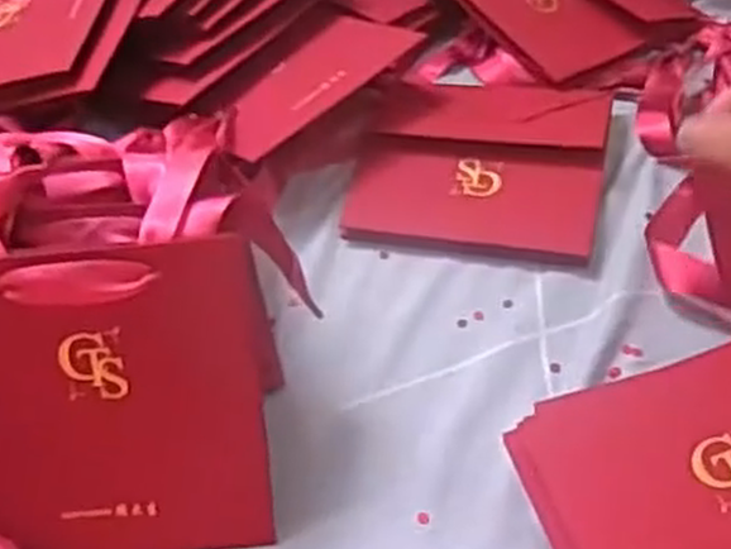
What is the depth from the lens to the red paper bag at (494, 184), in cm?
57.5
